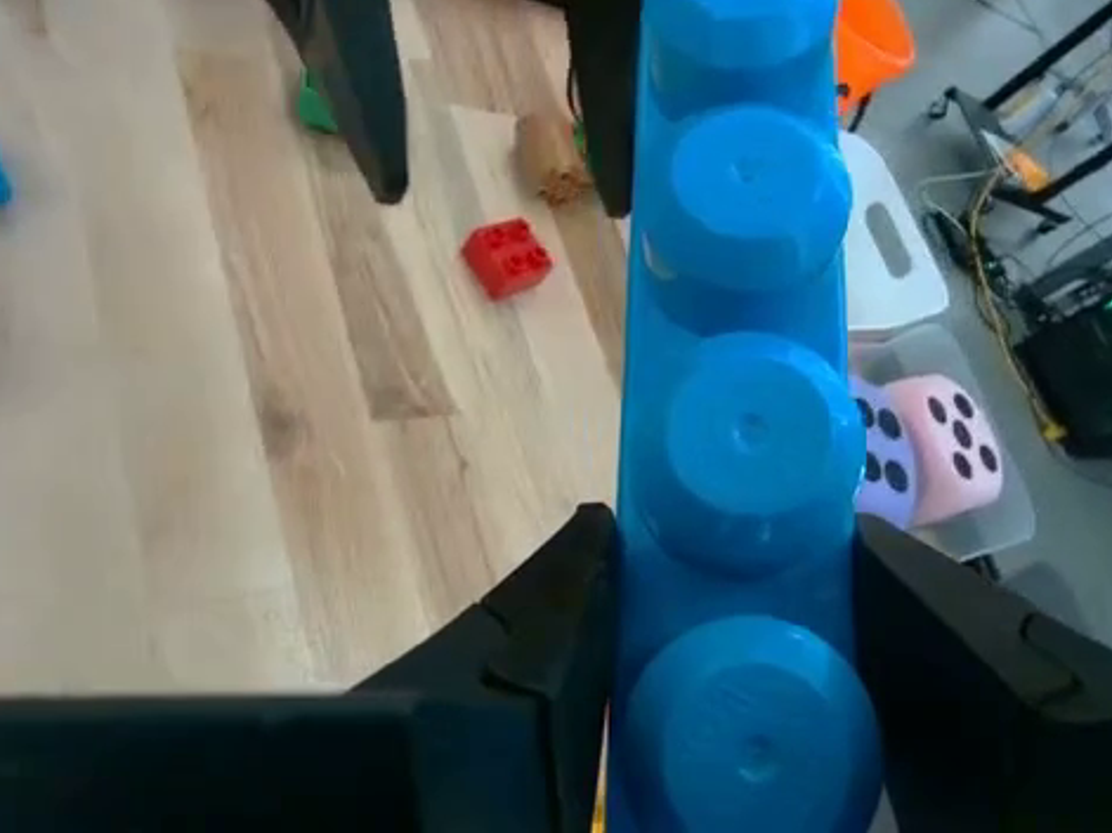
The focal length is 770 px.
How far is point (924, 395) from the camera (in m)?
0.43
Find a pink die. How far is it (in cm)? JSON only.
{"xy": [959, 470], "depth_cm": 42.4}
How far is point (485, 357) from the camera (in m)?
0.37
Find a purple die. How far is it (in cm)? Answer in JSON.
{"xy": [886, 492], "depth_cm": 36.6}
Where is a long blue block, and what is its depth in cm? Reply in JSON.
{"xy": [744, 735], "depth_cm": 7.4}
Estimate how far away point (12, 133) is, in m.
0.29
